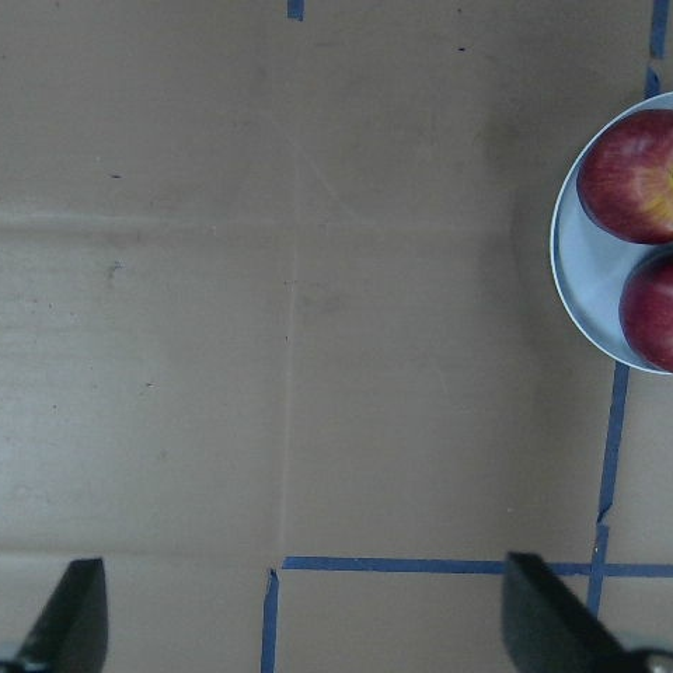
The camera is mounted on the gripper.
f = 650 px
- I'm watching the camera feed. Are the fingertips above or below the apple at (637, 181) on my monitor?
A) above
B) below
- B) below
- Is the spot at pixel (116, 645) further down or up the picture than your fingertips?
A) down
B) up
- A) down
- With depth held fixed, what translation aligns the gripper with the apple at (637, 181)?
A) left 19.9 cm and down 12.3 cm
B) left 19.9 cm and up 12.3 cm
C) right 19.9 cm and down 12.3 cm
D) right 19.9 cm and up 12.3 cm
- D) right 19.9 cm and up 12.3 cm
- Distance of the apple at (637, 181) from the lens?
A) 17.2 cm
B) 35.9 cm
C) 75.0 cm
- B) 35.9 cm
